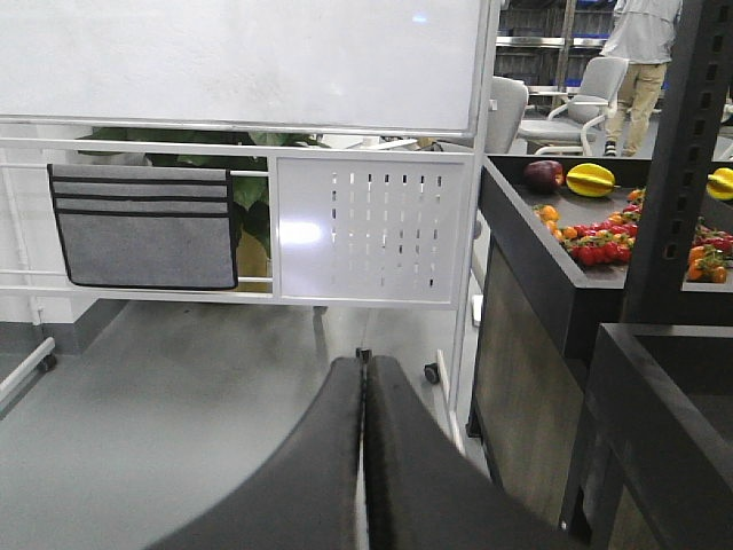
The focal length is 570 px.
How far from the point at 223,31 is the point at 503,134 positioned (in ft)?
3.11

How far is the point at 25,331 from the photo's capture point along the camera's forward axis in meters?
1.83

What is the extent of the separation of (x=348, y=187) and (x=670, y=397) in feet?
2.92

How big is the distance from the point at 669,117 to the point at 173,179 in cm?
100.7

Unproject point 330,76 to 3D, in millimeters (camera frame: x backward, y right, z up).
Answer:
(-1190, -70, 380)

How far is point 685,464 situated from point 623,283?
1.003 feet

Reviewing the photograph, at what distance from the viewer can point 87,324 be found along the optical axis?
1918 millimetres

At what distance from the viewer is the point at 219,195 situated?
1.27 m

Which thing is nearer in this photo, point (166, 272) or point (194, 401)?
point (166, 272)

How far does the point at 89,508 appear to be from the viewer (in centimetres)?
129.0

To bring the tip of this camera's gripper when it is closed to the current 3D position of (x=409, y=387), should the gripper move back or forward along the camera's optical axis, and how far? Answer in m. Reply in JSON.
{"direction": "back", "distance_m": 0.019}

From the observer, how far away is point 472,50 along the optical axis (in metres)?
1.17

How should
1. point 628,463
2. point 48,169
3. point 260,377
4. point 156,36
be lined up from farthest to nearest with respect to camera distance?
point 260,377, point 48,169, point 156,36, point 628,463

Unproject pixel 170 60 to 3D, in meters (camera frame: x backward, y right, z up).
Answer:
(-1.182, -0.400, 0.409)

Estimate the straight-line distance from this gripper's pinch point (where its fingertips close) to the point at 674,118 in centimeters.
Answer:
55.5

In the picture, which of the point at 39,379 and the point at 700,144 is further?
the point at 39,379

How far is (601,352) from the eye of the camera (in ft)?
1.97

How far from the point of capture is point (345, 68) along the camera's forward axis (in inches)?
46.62

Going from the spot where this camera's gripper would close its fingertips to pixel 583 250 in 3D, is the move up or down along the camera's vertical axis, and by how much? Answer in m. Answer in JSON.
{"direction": "up", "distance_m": 0.041}

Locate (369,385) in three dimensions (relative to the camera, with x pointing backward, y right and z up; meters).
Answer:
(-0.102, 0.001, -0.023)

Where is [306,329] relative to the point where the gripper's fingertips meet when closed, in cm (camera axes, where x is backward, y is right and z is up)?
(-194.0, -20.9, -23.2)

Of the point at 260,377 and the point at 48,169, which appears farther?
the point at 260,377

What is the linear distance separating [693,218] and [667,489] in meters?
0.27

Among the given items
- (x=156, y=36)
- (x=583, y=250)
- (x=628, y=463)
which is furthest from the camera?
(x=156, y=36)

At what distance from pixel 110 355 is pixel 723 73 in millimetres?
1840

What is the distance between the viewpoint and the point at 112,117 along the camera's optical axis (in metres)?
1.23

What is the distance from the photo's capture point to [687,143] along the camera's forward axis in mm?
555
